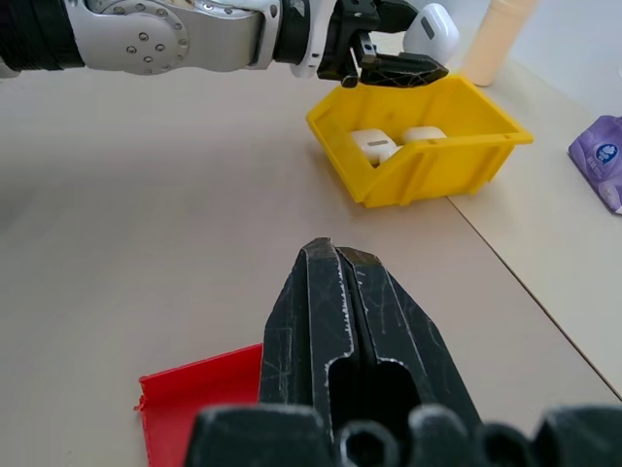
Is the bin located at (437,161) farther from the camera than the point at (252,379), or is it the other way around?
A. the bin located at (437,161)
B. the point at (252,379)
A
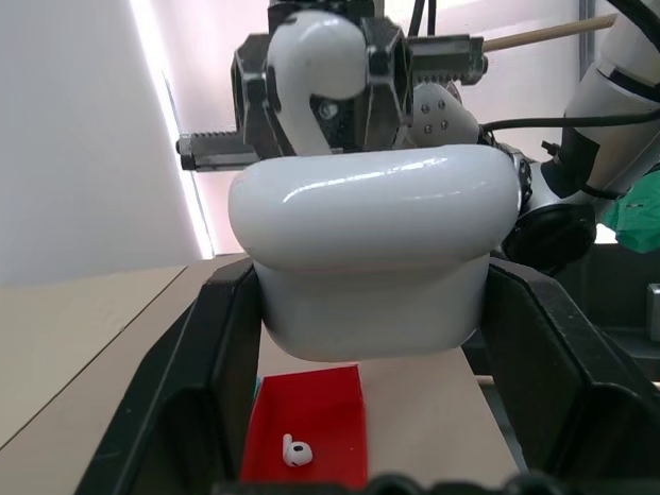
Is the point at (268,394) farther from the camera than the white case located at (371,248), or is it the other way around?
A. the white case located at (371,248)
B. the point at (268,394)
B
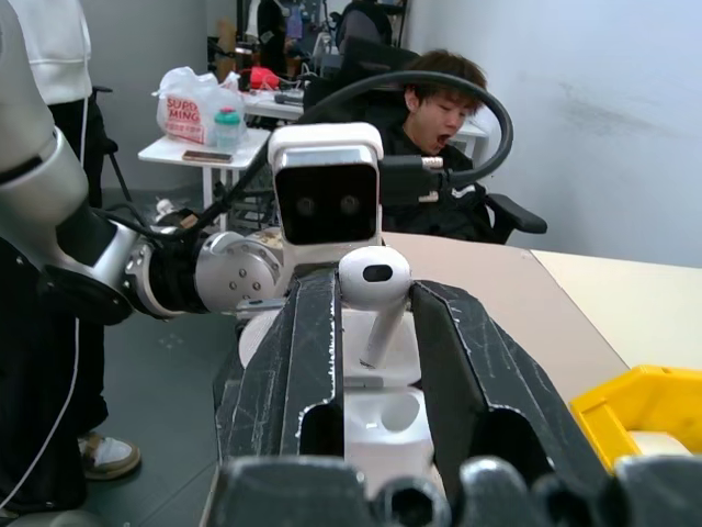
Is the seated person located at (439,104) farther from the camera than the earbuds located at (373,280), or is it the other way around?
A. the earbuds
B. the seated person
B
